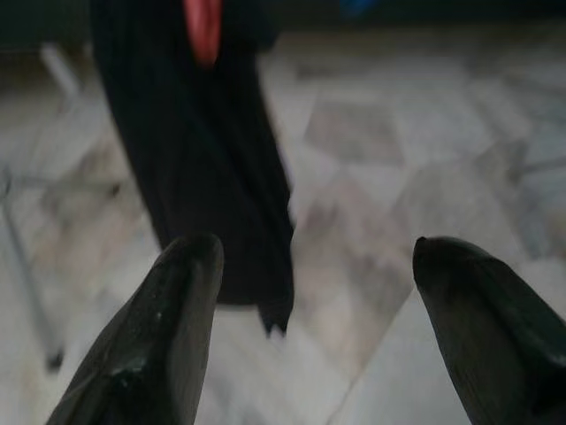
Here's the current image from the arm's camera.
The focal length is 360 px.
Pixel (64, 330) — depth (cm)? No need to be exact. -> 78 centimetres
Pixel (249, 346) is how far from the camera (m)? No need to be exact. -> 0.74 metres
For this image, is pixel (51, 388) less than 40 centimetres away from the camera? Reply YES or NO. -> NO
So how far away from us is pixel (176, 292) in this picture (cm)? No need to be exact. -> 7 centimetres
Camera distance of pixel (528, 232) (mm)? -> 857 millimetres
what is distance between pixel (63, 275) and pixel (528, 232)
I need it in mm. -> 1114 millimetres
